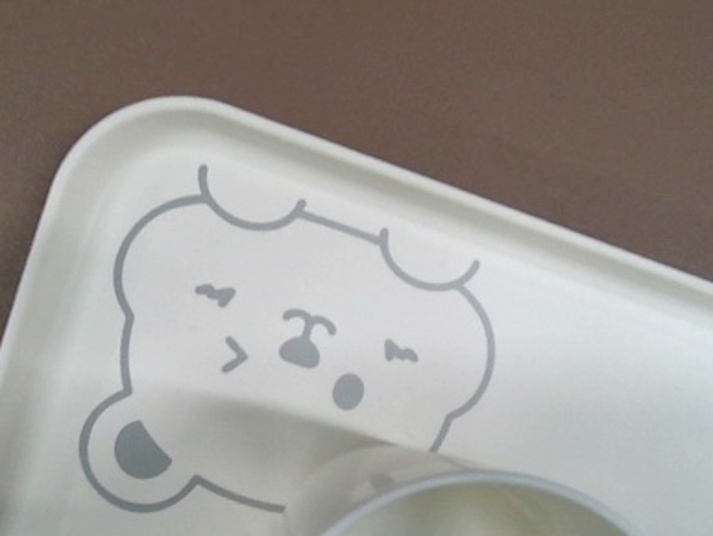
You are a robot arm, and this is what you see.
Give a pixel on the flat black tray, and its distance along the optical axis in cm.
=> I don't see the flat black tray anywhere in the frame.
